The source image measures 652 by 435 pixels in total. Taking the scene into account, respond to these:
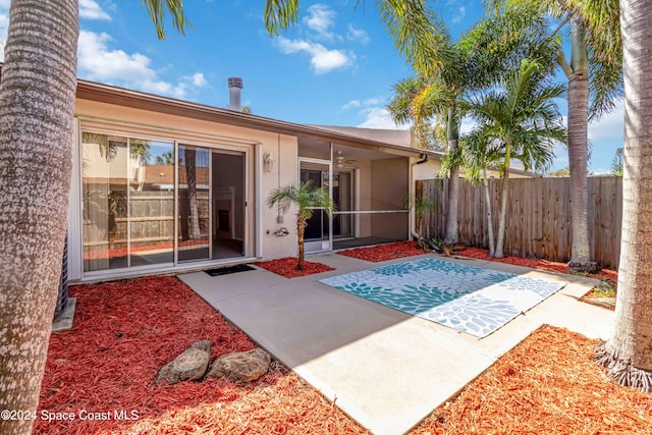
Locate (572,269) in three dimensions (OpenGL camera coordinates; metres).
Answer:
(4.81, -1.02, -5.95)

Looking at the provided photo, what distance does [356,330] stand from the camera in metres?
3.27

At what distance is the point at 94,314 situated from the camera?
373cm

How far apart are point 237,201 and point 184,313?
12.9 feet

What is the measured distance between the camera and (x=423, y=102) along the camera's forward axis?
832cm

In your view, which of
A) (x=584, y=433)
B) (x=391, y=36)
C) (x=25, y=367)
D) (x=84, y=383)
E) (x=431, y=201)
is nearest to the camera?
(x=25, y=367)

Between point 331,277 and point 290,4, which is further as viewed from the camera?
point 331,277

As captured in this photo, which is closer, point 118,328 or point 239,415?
point 239,415

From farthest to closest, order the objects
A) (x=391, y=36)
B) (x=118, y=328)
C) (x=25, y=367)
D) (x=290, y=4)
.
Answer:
(x=391, y=36) > (x=290, y=4) > (x=118, y=328) > (x=25, y=367)

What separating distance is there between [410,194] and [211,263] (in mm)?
6674

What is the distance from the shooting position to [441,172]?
8.30m

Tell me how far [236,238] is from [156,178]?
2949mm

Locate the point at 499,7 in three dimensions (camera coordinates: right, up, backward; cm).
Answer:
(333, 402, -584)

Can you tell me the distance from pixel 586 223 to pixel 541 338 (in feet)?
13.9

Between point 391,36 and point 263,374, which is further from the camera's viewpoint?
point 391,36

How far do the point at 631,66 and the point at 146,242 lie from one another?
6.78 meters

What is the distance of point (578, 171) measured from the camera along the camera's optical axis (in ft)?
19.4

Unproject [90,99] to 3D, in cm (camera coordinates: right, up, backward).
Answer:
(-354, 177, -457)

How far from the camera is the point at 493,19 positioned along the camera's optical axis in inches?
280

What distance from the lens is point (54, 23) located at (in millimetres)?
1343

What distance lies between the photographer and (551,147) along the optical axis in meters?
6.60

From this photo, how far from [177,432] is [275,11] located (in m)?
5.22

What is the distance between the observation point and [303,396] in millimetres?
2189
